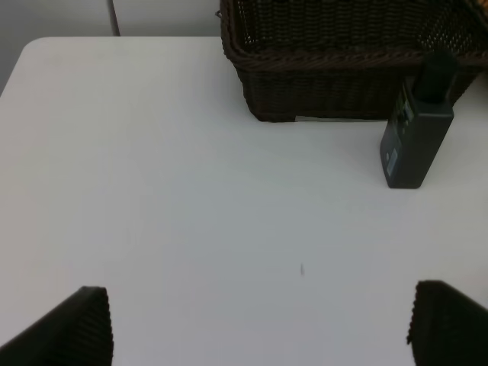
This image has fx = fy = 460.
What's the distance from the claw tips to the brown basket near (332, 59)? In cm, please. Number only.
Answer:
37.5
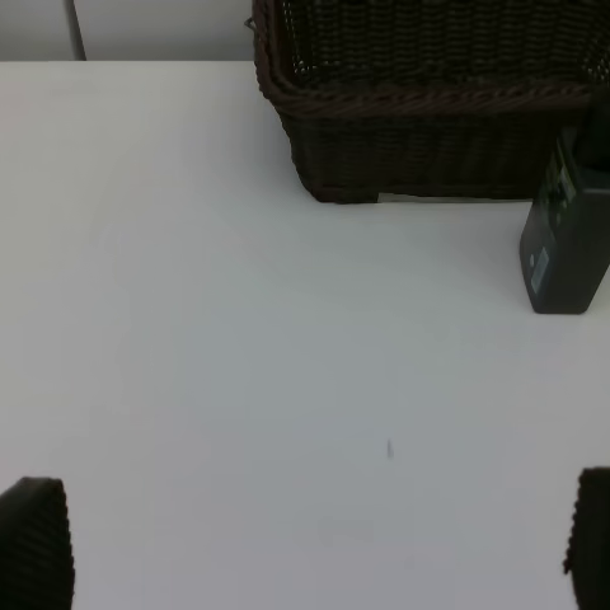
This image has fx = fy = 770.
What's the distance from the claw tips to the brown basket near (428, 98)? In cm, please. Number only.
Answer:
37.3
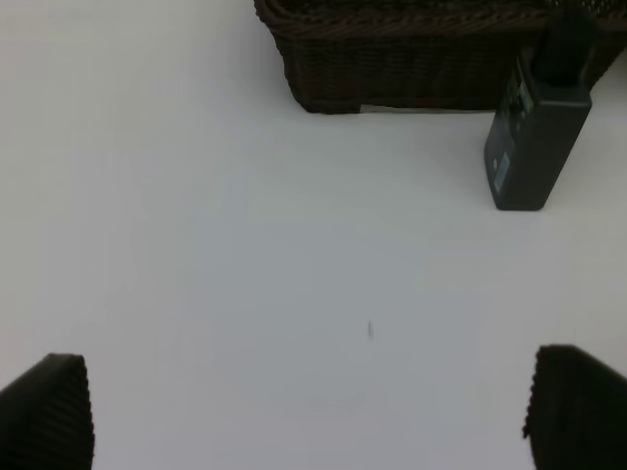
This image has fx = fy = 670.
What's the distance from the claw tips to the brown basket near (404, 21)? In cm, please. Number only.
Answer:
37.4
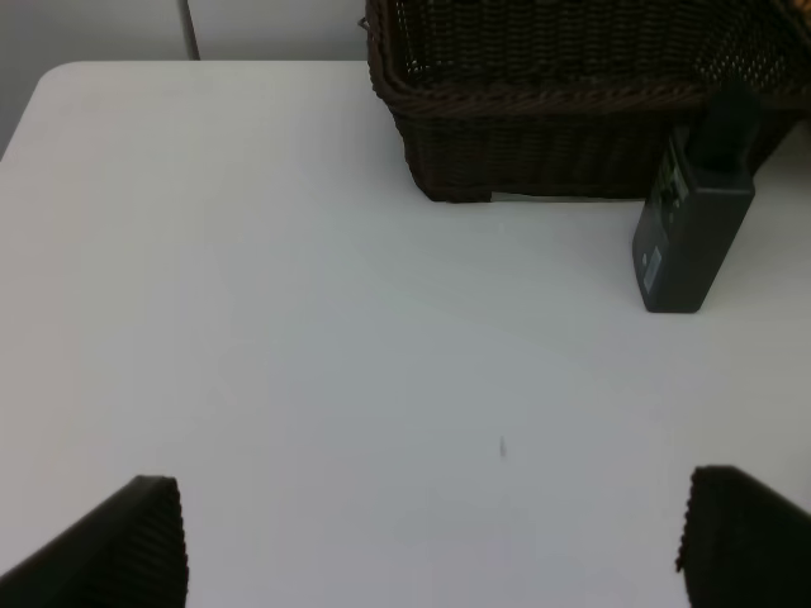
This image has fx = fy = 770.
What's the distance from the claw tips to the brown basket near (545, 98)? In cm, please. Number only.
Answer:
37.4
